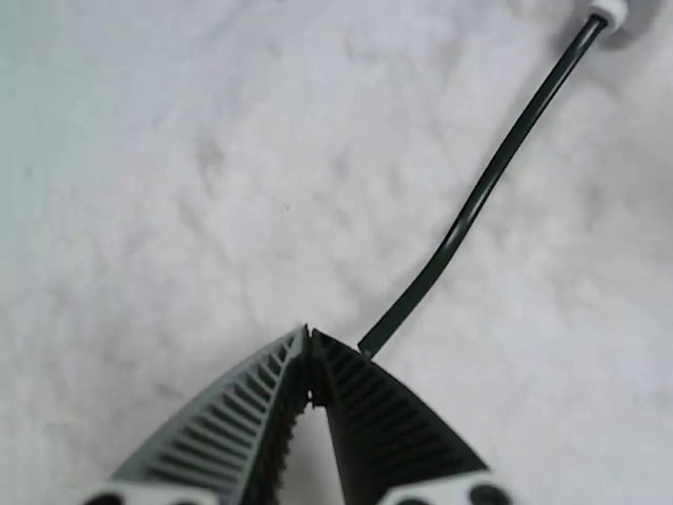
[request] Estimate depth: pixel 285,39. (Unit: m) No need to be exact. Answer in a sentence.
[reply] The depth is 0.19m.
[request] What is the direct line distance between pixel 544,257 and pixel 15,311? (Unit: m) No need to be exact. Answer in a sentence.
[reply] I get 0.19m.
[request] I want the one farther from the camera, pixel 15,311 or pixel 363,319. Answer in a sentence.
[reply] Pixel 15,311 lies farther out.
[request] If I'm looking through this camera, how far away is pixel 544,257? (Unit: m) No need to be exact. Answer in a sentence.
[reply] The camera is 0.14m from pixel 544,257.
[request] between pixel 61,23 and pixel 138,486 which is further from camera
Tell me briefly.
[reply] Pixel 61,23, I'd say.
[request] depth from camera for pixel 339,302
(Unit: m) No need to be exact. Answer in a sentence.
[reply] I'd estimate 0.15m.
